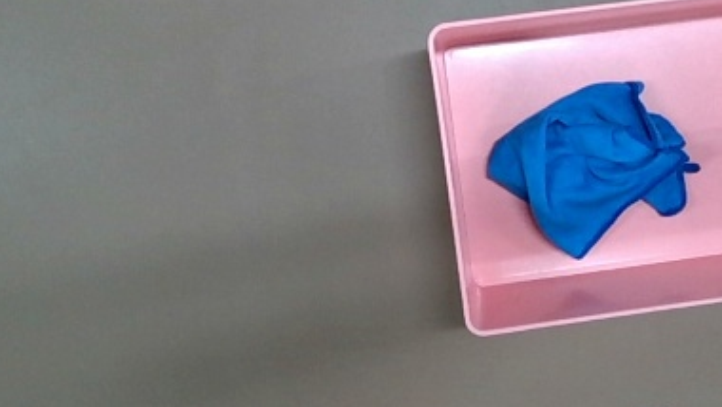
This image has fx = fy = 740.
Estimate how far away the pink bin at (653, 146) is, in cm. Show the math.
Actual size ≈ 25.5 cm
Endpoints: (636, 3), (674, 307)
Size in the image = √((674 − 636)² + (307 − 3)²) = 306 px
Distance = focal length × actual size / size in the image = 740 × 25.5 / 306 = 61.7 cm
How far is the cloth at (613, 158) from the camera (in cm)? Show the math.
Actual size ≈ 14.4 cm
Endpoints: (529, 203), (674, 126)
Size in the image = √((674 − 529)² + (203 − 126)²) = 164 px
Distance = focal length × actual size / size in the image = 740 × 14.4 / 164 = 65.0 cm
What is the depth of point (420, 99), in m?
0.654
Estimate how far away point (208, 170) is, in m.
0.656
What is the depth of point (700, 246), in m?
0.677
